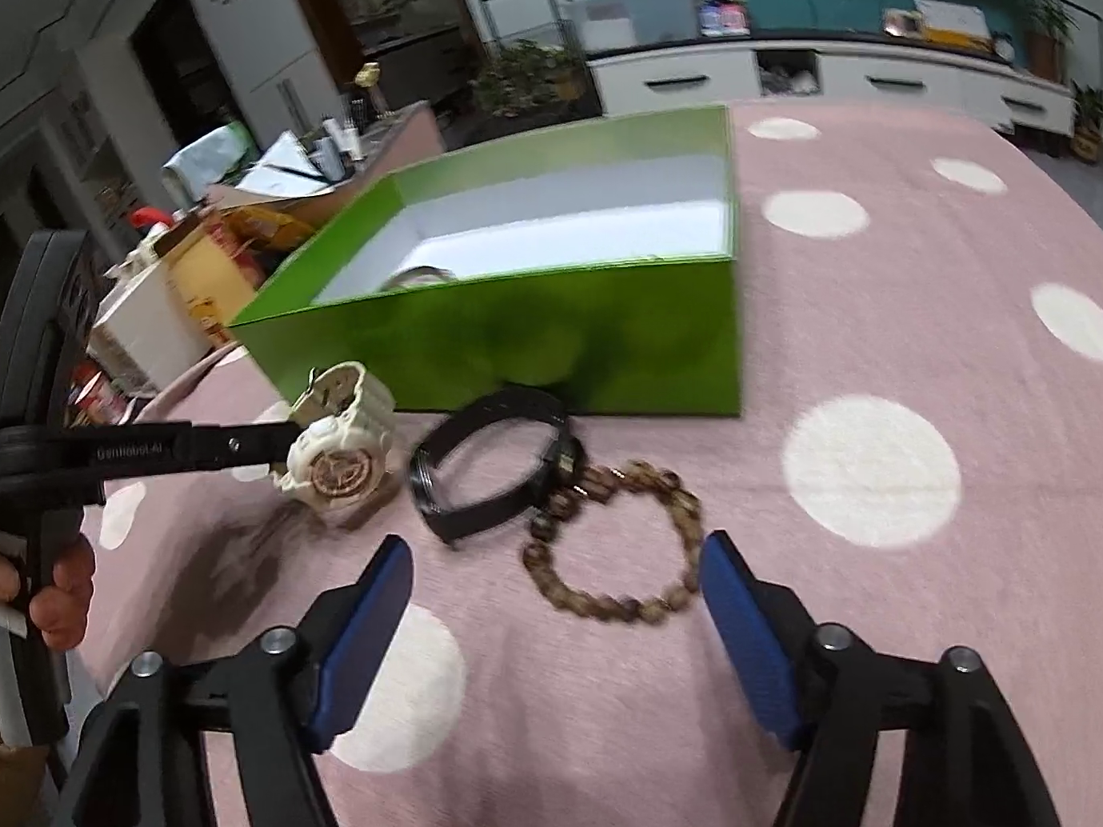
(1) For my lab report, what is the width of the black strap at <561, 461>? Measure in m. Reply in plain English.
Solution: The black strap at <561, 461> measures 0.065 m across.
(2) Estimate, in the real 3D scene, the distance from the black strap at <561, 461> to the green box at <637, 331>. Measure in m. Reply in plain English.
Solution: The segment joining the black strap at <561, 461> and the green box at <637, 331> has a length of 0.054 m.
